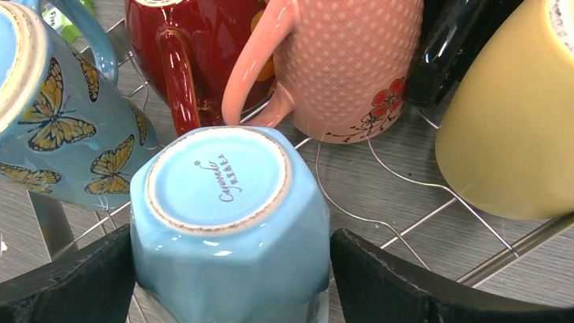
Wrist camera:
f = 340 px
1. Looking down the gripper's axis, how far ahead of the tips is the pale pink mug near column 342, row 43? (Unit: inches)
2.3 in from the fingertips.
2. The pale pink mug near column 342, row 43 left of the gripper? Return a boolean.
false
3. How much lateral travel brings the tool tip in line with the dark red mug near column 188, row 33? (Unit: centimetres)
I'd say 2.6 cm left.
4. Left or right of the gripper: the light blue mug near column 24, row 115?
The answer is left.
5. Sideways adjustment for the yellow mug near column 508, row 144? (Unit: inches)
Roughly 4.1 in right.
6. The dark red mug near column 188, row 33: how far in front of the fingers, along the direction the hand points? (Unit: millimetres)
105 mm along the approach axis.
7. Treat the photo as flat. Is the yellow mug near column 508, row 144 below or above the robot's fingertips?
The yellow mug near column 508, row 144 appears above the robot's fingertips in the photo.
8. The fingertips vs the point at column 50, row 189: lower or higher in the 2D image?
In the 2D image, the fingertips appear lower than the point at column 50, row 189.
